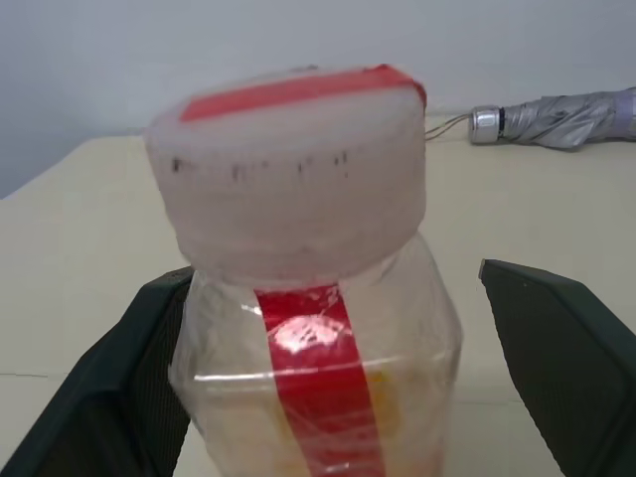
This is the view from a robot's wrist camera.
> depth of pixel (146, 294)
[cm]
approximately 7.4cm
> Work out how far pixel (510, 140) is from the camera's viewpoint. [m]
approximately 0.379m
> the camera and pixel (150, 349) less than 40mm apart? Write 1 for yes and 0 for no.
0
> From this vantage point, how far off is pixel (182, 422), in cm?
approximately 7.2cm
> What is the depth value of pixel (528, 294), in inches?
approximately 3.1in
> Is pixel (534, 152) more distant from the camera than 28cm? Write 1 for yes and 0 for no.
1
